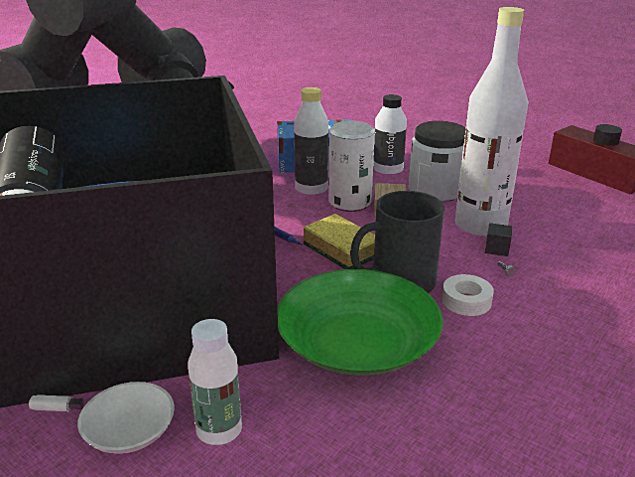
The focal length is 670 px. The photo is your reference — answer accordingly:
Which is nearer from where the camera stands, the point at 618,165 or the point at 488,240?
the point at 488,240

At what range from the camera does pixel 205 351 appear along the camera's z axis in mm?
563

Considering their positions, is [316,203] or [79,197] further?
[316,203]

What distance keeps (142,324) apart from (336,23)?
163.7 cm

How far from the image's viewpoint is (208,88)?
848mm

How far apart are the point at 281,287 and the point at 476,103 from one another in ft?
1.137

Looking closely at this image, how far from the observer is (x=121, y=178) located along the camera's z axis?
876 millimetres

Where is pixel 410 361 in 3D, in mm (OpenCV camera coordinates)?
(91, 120, 652)

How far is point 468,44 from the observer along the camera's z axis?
1.867m

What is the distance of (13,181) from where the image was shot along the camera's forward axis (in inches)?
24.83

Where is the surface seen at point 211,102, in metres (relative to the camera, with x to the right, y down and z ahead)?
(-0.136, -0.174, 0.858)

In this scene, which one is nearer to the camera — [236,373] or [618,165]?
[236,373]

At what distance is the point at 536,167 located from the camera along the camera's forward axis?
1.143m

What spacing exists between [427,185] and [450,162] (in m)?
0.051

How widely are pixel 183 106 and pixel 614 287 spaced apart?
0.589 meters

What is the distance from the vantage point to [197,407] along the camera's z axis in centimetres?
59.3

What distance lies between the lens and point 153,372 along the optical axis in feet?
2.223
